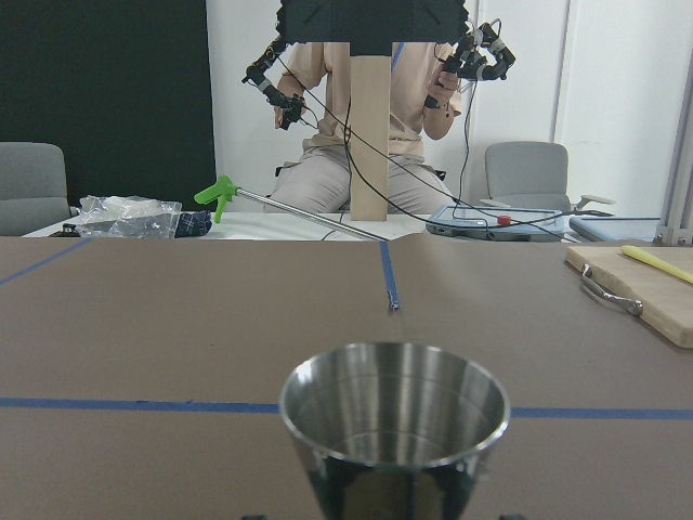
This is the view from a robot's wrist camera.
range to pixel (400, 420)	141 mm
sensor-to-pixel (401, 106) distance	1655 mm
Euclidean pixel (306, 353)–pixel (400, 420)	237 mm
